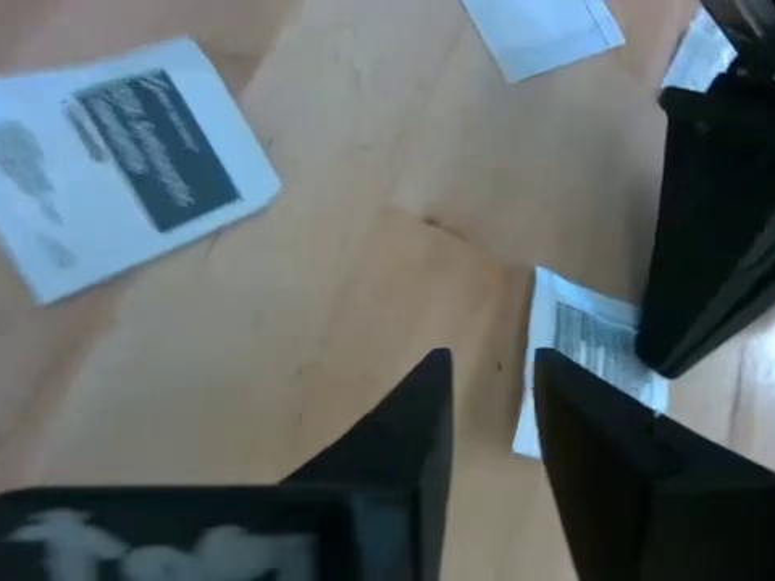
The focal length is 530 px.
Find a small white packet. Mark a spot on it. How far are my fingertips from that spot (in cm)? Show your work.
Where the fingertips would meet: pixel (506, 378), depth ≈ 10.9 cm
Small white packet: pixel (110, 162), depth ≈ 11.7 cm
Ahead = object depth − fingertip depth = 11.7 − 10.9 = 0.8 cm
Right of the fingertips ≈ -8.8 cm
Down from the fingertips ≈ -4.7 cm
Total distance = √(ahead² + right² + down²) = √(0.8² + (-8.8)² + (-4.7)²) = 10.0 cm
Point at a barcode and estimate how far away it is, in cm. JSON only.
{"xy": [591, 339], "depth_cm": 15.8}
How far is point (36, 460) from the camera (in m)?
0.10
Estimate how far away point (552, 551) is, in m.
0.14
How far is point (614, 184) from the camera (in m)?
0.18
